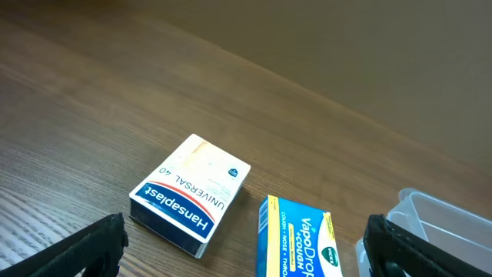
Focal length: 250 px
Question: Width across the white Hansaplast box, please.
1: 399 millimetres
2: 78 millimetres
3: 231 millimetres
4: 134 millimetres
Answer: 2

Question: please estimate depth for the white Hansaplast box
1: 232 millimetres
2: 121 millimetres
Answer: 1

